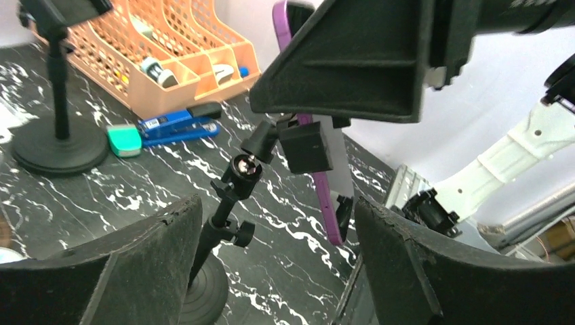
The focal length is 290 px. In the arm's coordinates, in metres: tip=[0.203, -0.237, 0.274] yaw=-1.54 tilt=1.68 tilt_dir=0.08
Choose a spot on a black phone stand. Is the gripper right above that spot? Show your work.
Black phone stand: pixel (231, 196)
Spot straight below the gripper: below the picture
Gap right in the picture ≈ -0.009 m
Gap up in the picture ≈ 0.050 m
Picture right, in the arm's axes = (cos(yaw), sin(yaw)) = (cos(-1.54), sin(-1.54)) = (0.031, -1.000)
Picture up, in the arm's axes = (-sin(yaw), cos(yaw)) = (1.000, 0.031)
Move = gap right × picture right + gap up × picture up = -0.009 × (0.031, -1.000) + 0.050 × (1.000, 0.031) = (0.050, 0.011) m
New position = tip + move = (0.203, -0.237) + (0.050, 0.011) = (0.253, -0.226) m
Length of the move = √(0.050² + 0.011²) = 0.051 m
Lined up (within 0.02 m)? 0.051 ≥ 0.02, so no
